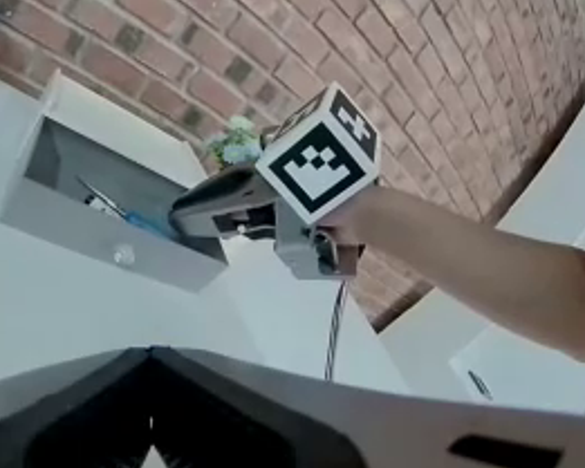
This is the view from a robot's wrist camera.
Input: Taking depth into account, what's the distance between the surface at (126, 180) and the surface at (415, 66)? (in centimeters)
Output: approximately 67.8 centimeters
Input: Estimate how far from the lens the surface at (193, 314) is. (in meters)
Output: approximately 0.360 meters
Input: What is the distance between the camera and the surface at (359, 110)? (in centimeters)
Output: approximately 28.9 centimeters
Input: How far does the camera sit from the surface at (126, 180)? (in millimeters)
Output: approximately 387 millimeters
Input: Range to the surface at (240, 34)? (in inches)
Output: approximately 20.4 inches
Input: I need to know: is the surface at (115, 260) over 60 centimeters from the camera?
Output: no
